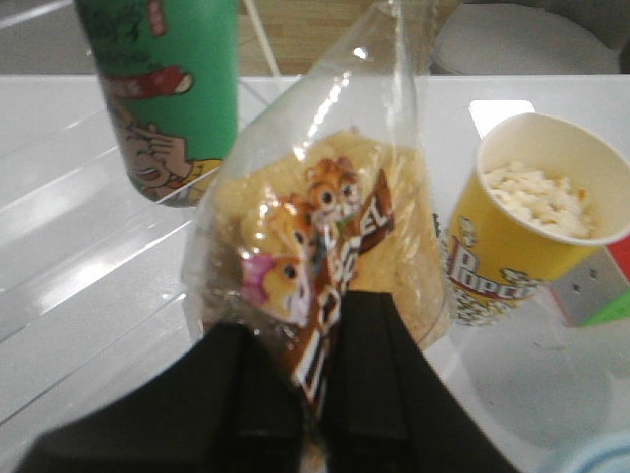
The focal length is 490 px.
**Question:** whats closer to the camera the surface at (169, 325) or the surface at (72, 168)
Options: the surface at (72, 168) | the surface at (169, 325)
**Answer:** the surface at (169, 325)

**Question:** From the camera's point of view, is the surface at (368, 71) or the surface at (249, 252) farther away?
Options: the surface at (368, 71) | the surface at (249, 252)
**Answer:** the surface at (368, 71)

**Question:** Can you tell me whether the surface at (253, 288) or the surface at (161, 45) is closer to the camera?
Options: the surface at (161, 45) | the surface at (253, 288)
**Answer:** the surface at (253, 288)

